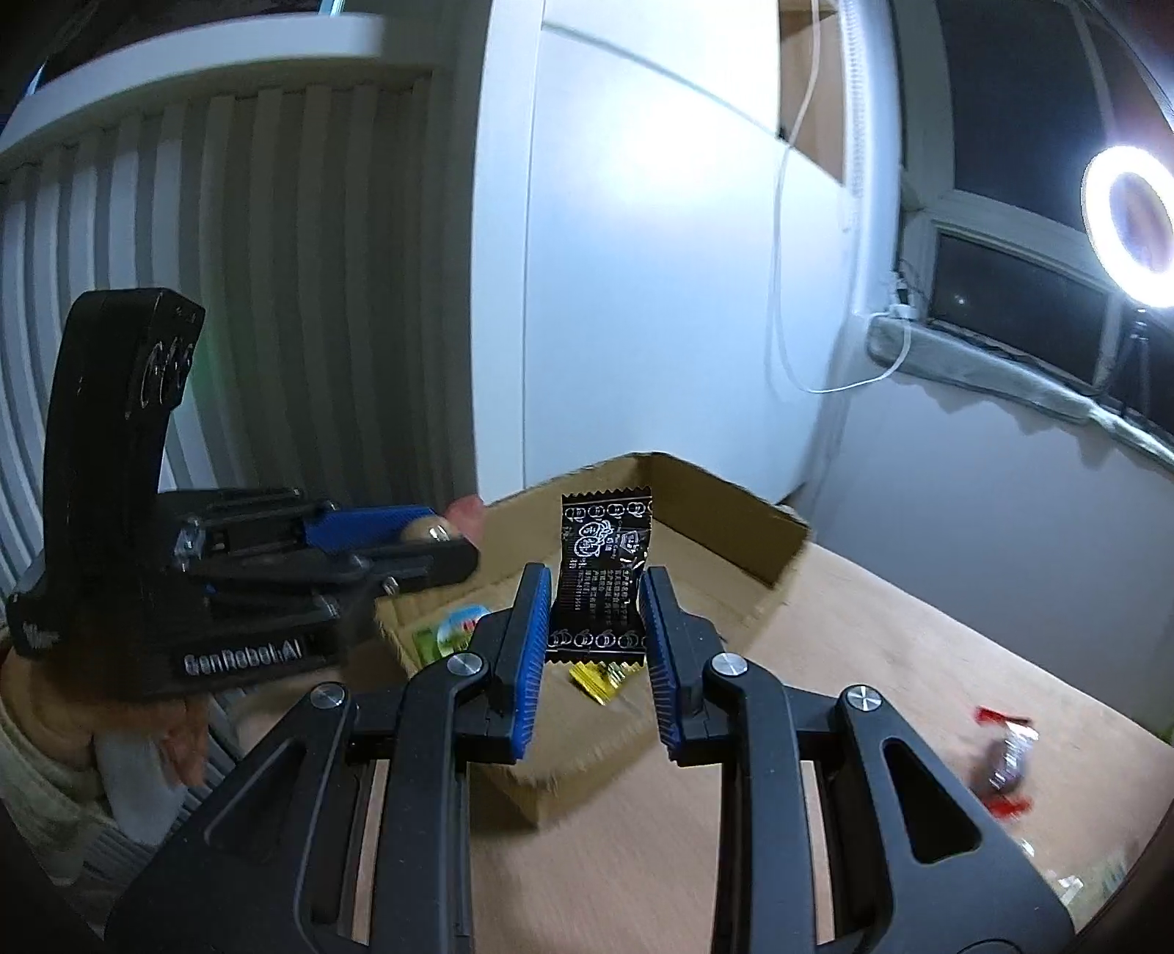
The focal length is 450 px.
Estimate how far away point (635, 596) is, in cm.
11.3
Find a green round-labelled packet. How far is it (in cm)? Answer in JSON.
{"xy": [448, 630], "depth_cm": 23.8}
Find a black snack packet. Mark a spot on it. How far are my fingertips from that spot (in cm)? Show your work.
Where the fingertips would meet: at (592, 590), depth ≈ 12.9 cm
Black snack packet: at (602, 580), depth ≈ 11.6 cm
Ahead = object depth − fingertip depth = 11.6 − 12.9 = -1.3 cm
Right of the fingertips ≈ 0.3 cm
Down from the fingertips ≈ -0.6 cm
Distance = √(ahead² + right² + down²) = √((-1.3)² + 0.3² + (-0.6)²) = 1.5 cm
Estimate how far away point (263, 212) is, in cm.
22.1
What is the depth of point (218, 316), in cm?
23.2
